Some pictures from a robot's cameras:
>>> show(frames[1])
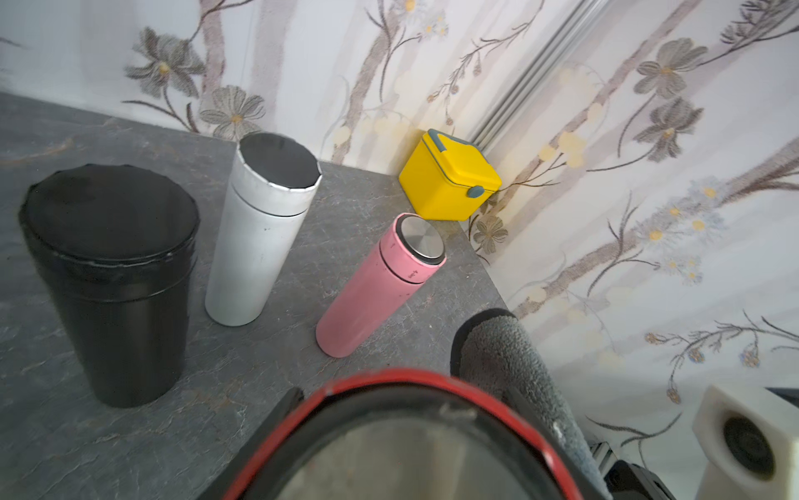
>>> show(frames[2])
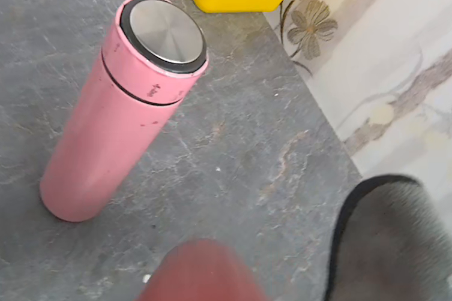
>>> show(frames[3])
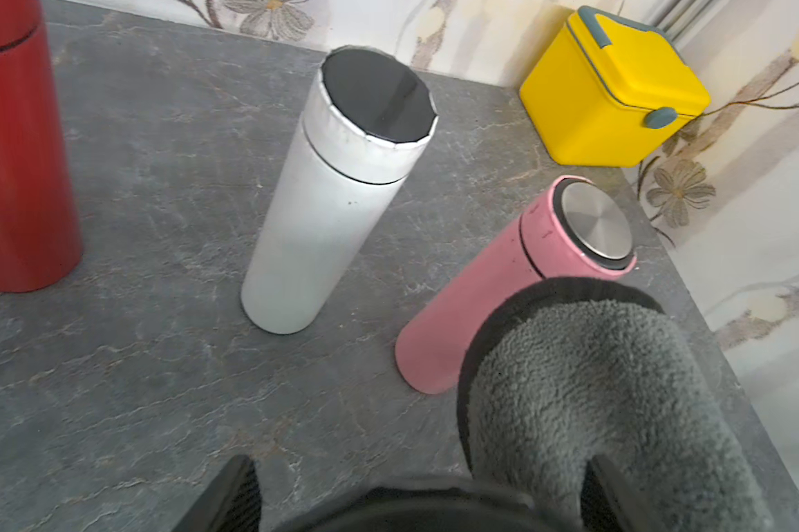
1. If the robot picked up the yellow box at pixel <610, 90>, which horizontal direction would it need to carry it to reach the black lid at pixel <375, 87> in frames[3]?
Left
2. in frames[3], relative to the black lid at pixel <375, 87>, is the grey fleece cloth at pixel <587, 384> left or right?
Right
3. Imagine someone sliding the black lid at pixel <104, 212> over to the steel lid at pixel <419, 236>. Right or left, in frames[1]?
Right
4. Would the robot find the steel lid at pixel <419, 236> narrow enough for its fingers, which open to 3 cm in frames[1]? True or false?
False
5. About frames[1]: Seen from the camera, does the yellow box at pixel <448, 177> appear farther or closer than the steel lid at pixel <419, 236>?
Farther
